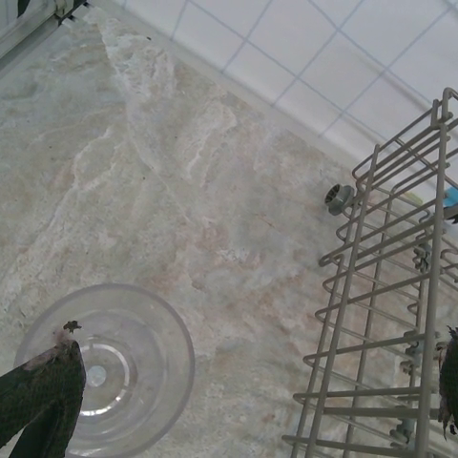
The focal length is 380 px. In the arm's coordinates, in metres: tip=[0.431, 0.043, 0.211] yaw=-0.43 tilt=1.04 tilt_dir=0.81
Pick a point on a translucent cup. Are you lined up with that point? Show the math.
Translucent cup: pixel (111, 367)
Spot straight below the gripper: (119, 400)
Gap right in the image ~ -0.010 m
Gap up in the image ~ 0.021 m
Image right, in the arm's axes = (cos(yaw), sin(yaw)) = (cos(-0.43), sin(-0.43)) = (0.909, -0.417)
Image up, in the arm's axes = (-sin(yaw), cos(yaw)) = (0.417, 0.909)
Move = gap right * image right + gap up * image up = -0.010 * (0.909, -0.417) + 0.021 * (0.417, 0.909) = (0.000, 0.023) m
Goal = tip + move = (0.431, 0.043) + (0.000, 0.023) = (0.431, 0.066) m
Length of the move = sqrt(0.000**2 + 0.023**2) = 0.023 m
Lined up (within 0.02 m)? 0.023 >= 0.02, so no
